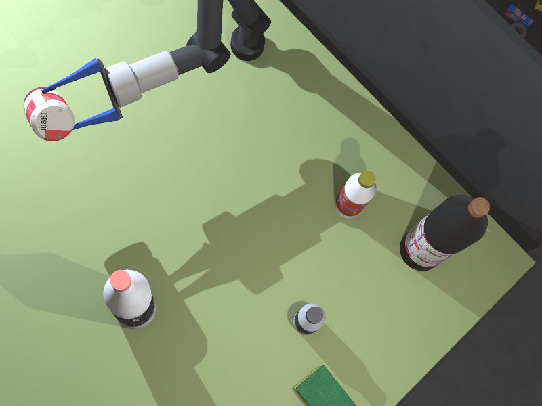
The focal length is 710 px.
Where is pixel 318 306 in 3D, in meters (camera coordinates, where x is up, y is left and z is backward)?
(-0.190, -0.086, -1.293)

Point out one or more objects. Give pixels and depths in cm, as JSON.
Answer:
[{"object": "jar", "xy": [48, 114], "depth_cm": 112.7}, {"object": "bottle", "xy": [129, 298], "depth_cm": 111.1}]

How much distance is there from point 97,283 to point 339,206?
48.9cm

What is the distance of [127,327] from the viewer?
131.8cm

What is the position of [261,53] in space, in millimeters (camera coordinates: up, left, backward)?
(319, 19, -1508)

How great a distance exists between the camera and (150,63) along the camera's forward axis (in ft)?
3.944

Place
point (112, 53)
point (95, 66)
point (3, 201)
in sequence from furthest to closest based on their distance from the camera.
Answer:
1. point (112, 53)
2. point (3, 201)
3. point (95, 66)

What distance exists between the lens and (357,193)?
130.7 cm

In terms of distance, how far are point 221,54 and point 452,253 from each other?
0.537 metres

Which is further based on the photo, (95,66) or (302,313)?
(302,313)

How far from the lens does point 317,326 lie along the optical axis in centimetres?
128.1

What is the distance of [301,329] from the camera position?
4.316ft

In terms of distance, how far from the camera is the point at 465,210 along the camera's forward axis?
45.42 inches

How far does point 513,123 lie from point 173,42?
72.0 cm

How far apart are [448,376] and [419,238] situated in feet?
3.492

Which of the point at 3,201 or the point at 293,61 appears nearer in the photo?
the point at 3,201

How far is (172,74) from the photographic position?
1216mm

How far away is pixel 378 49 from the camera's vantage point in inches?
64.08
